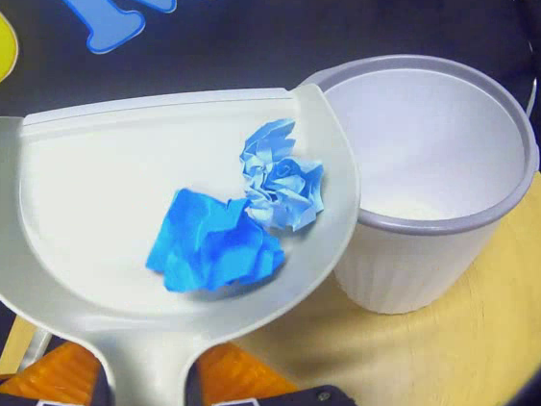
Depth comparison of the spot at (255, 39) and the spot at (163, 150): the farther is the spot at (255, 39).
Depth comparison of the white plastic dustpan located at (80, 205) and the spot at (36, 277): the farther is the white plastic dustpan located at (80, 205).
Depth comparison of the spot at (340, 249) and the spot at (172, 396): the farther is the spot at (340, 249).
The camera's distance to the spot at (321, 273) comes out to 5.0 inches.
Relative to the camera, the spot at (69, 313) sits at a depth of 4.3 inches.
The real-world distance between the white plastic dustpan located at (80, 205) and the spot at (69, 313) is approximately 2.6 inches.
